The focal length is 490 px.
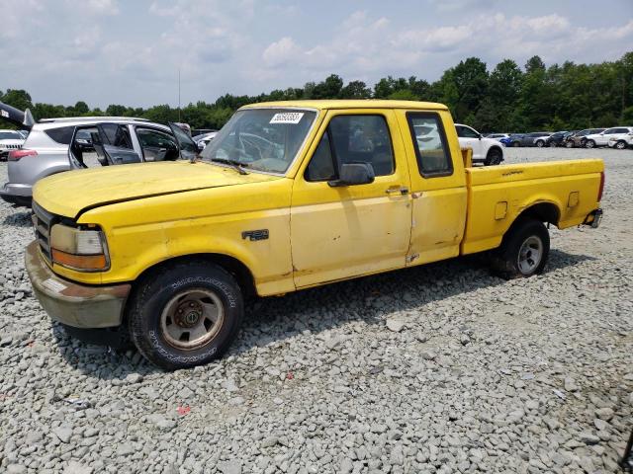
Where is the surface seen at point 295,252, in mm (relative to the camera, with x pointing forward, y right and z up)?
(4023, -174, -126)

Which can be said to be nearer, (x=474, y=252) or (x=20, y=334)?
(x=20, y=334)

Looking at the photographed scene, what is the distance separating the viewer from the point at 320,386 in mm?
3652

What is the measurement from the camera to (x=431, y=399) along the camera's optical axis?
350cm

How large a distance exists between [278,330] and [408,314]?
4.35ft

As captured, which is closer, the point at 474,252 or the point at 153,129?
the point at 474,252

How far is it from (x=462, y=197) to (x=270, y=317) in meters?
2.27

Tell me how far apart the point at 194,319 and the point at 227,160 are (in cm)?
158

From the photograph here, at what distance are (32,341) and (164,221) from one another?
1.85 metres

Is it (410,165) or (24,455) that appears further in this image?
(410,165)

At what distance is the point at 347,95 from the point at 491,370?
6244 centimetres

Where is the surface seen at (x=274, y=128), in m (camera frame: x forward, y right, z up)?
(4.45, -0.38, 0.98)

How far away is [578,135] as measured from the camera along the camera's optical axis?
38594 millimetres

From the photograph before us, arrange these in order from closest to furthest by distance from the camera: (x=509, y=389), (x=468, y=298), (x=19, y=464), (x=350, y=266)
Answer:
(x=19, y=464) → (x=509, y=389) → (x=350, y=266) → (x=468, y=298)

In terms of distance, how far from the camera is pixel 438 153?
4.90m

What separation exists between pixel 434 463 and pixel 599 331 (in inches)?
103

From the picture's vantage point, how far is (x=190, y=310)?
3775 millimetres

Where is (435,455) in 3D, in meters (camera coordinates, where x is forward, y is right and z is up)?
(2.94, 0.71, -1.31)

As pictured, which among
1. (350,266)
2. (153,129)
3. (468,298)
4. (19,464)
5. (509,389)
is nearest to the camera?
(19,464)

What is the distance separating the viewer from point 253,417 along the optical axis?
3.29 metres

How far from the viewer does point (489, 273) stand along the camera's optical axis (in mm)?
6039

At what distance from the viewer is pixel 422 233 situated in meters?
4.77

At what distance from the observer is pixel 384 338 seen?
173 inches
